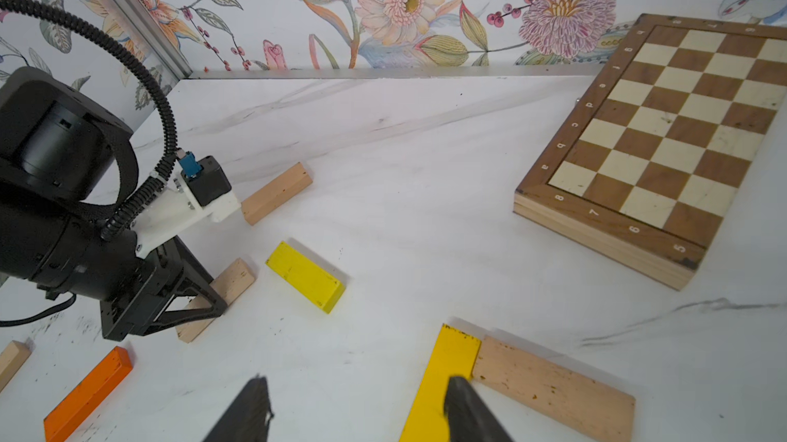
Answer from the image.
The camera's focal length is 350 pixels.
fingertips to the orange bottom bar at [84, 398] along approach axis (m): 0.161
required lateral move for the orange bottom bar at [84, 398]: left
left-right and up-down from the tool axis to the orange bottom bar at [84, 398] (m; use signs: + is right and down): [-0.268, 0.228]
